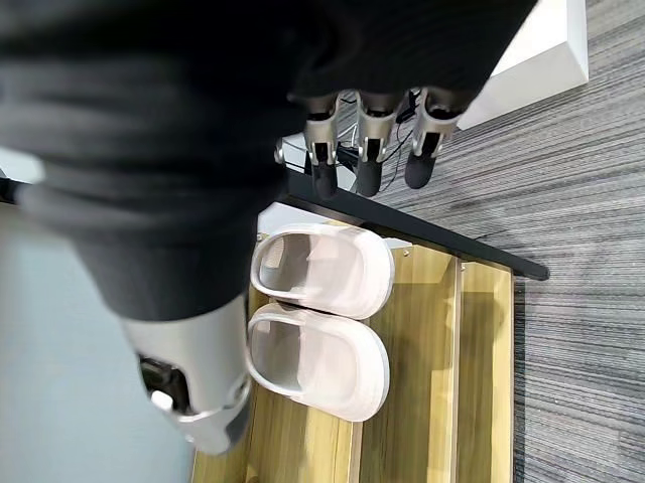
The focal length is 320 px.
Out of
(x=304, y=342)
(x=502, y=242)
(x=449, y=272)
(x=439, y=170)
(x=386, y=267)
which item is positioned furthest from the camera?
(x=439, y=170)

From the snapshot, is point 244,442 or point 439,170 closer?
point 244,442

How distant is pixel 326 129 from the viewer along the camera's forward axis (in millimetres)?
133

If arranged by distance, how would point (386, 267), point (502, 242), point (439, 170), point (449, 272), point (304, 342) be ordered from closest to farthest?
point (386, 267)
point (304, 342)
point (449, 272)
point (502, 242)
point (439, 170)

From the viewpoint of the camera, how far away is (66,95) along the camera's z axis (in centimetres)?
3.6

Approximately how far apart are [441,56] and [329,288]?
0.284m

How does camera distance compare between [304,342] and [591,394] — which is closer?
[304,342]

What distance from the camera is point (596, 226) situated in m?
0.542

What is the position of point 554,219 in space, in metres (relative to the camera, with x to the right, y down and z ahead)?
(0.458, -0.072, 0.592)

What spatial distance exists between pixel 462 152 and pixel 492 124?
0.081 m

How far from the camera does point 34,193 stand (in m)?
0.042

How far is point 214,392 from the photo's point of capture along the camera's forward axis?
0.201 feet

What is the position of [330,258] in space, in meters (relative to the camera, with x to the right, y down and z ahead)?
(0.022, 0.000, 0.342)

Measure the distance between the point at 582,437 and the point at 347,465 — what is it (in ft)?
1.508

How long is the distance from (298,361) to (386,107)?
288mm

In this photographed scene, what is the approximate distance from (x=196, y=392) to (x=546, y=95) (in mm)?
817

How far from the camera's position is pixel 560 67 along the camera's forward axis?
1.803ft

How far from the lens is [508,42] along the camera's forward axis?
0.063 m

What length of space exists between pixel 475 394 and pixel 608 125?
1.728 feet

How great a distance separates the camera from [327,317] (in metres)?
0.332

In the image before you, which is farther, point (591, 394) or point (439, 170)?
point (439, 170)

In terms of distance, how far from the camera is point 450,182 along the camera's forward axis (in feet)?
2.530

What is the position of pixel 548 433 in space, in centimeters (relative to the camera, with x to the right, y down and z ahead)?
(41.4, 30.4, 54.6)
